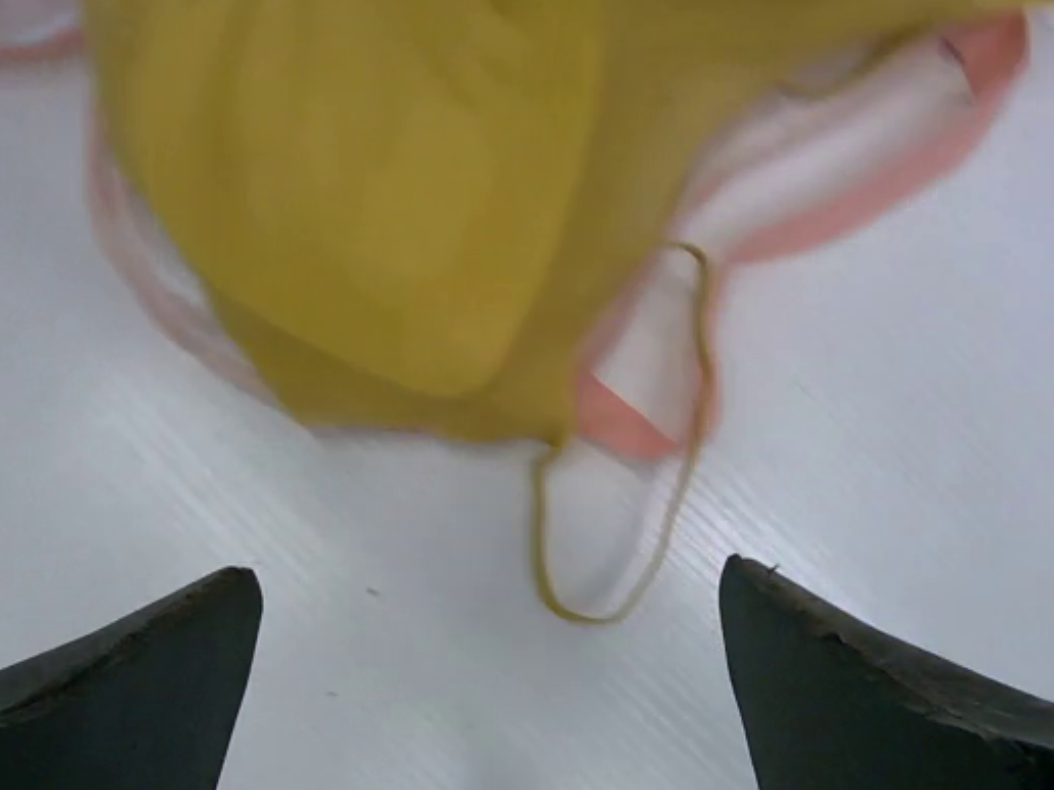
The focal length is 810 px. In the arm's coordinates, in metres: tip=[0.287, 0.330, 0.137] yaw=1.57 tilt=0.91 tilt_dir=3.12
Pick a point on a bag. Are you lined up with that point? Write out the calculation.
Bag: pixel (411, 186)
Spot straight below the gripper: (493, 552)
Error right in the picture ≈ -0.021 m
Error up in the picture ≈ 0.103 m
Picture right, in the arm's axes = (cos(yaw), sin(yaw)) = (cos(1.57), sin(1.57)) = (0.001, 1.000)
Picture up, in the arm's axes = (-sin(yaw), cos(yaw)) = (-1.000, 0.001)
Move = error right · picture right + error up · picture up = -0.021 · (0.001, 1.000) + 0.103 · (-1.000, 0.001) = (-0.103, -0.021) m
Target = tip + move = (0.287, 0.330) + (-0.103, -0.021) = (0.184, 0.309) m
Distance to move = √((-0.103)² + (-0.021)²) = 0.105 m
Lined up (within 0.02 m)? 0.105 ≥ 0.02, so no
